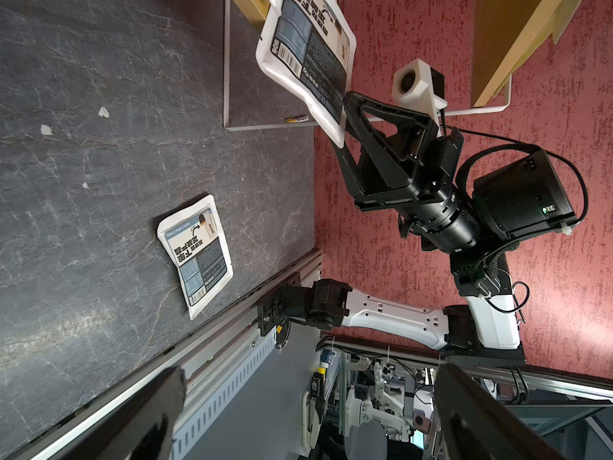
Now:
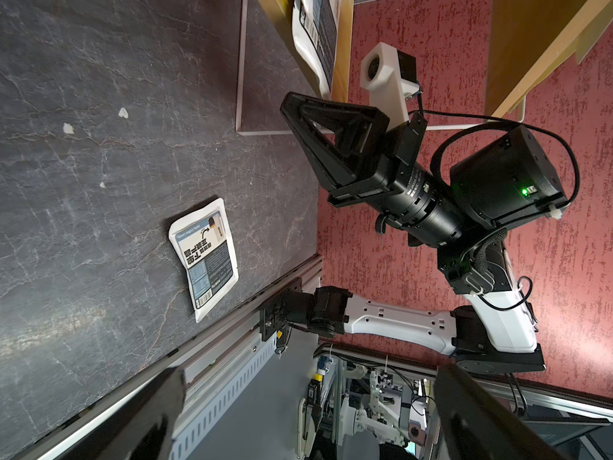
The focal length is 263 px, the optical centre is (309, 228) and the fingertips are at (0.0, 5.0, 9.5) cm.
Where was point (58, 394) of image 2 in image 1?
[51, 394]
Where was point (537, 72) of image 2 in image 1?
[517, 53]
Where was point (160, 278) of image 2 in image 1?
[151, 276]
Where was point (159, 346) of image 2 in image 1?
[153, 344]
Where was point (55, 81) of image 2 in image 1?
[30, 82]
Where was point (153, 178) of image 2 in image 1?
[138, 177]
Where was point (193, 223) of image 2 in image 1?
[183, 221]
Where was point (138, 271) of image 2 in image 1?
[128, 271]
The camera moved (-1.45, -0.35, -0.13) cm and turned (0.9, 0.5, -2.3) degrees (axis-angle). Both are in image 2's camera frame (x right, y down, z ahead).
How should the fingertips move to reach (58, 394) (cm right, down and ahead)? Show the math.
Match in image 1: (51, 394)
Lens distortion: small
Without the rotation = (51, 394) rotated by (-0.9, -0.5, 2.3) degrees = (37, 391)
Disparity in x = 37 - 58 = -21 px
Pixels from centre = 37 - 309 = -272 px
Depth = (focal length × move right - pixels from centre × move ahead) / disparity = (263 × (-1.45) - (-272) × (-0.13)) / (-21) = (-381.35 - 35.36) / (-21) = -416.71 / (-21) = 19.8 cm
Right of the camera ≈ -18.9 cm
Down from the camera ≈ 11.7 cm
From the fingertips = (right, down, depth) - fingertips = (-18.9, 11.7, 19.8) - (0.0, 5.0, 9.5) = (-18.9, 6.7, 10.3) cm
Between the fingers? no
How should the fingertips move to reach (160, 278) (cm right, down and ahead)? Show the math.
Match in image 1: (151, 276)
Lens distortion: small
Without the rotation = (151, 276) rotated by (-0.9, -0.5, 2.3) degrees = (146, 274)
Disparity in x = 146 - 160 = -14 px
Pixels from centre = 146 - 309 = -163 px
Depth = (focal length × move right - pixels from centre × move ahead) / disparity = (263 × (-1.45) - (-163) × (-0.13)) / (-14) = (-381.35 - 21.19) / (-14) = -402.54 / (-14) = 28.8 cm
Right of the camera ≈ -16.4 cm
Down from the camera ≈ 5.0 cm
From the fingertips = (right, down, depth) - fingertips = (-16.4, 5.0, 28.8) - (0.0, 5.0, 9.5) = (-16.4, 0.0, 19.3) cm
Between the fingers? no
